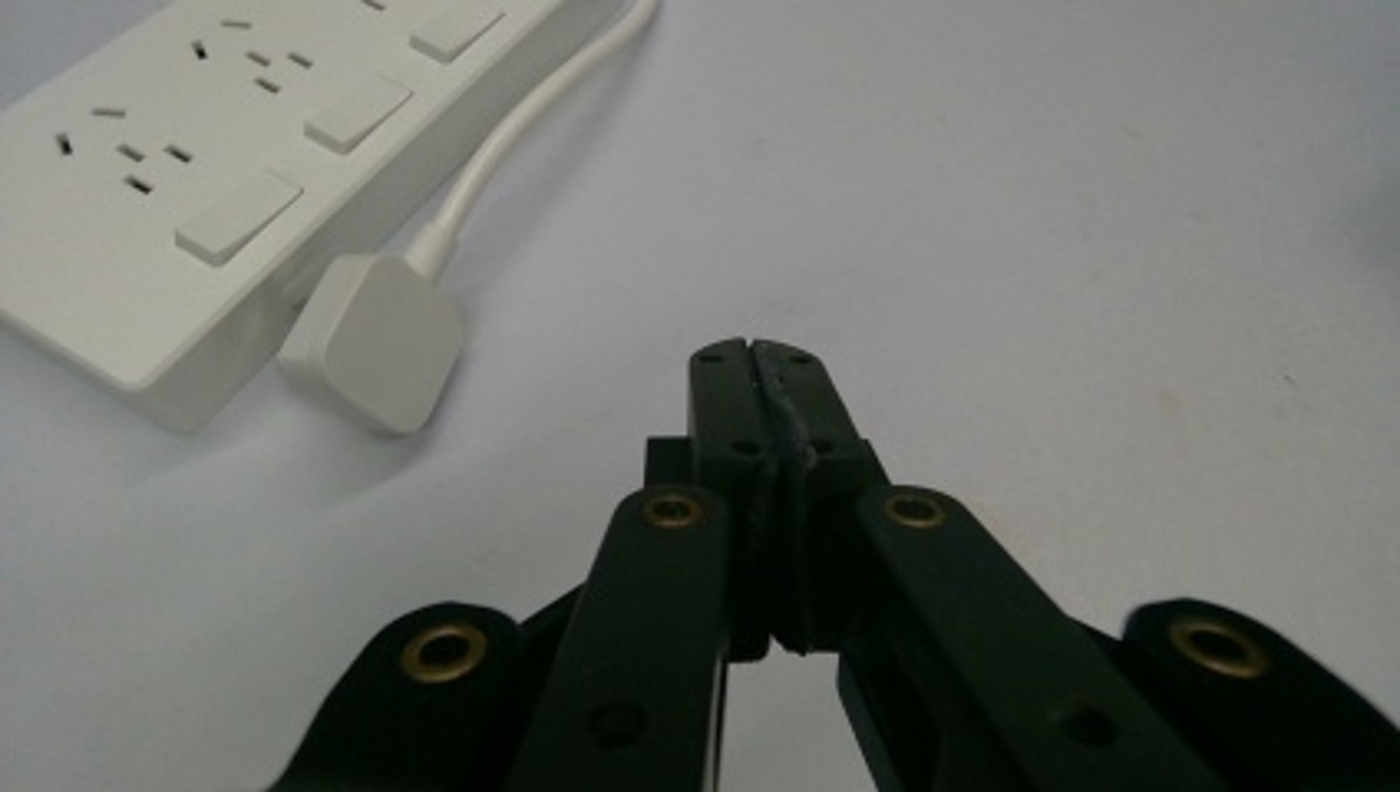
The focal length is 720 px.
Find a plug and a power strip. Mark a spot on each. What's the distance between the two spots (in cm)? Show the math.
Plug: pixel (371, 348), depth ≈ 16.3 cm
Power strip: pixel (229, 153), depth ≈ 18.7 cm
Difference across the image ≈ 7.2 cm
Depth difference = 18.7 - 16.3 = 2.4 cm
Total distance = √(difference across the image² + depth difference²) = √(7.2² + 2.4²) = 7.6 cm
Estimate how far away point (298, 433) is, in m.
0.181
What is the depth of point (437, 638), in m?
0.062
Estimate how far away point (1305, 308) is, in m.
0.250
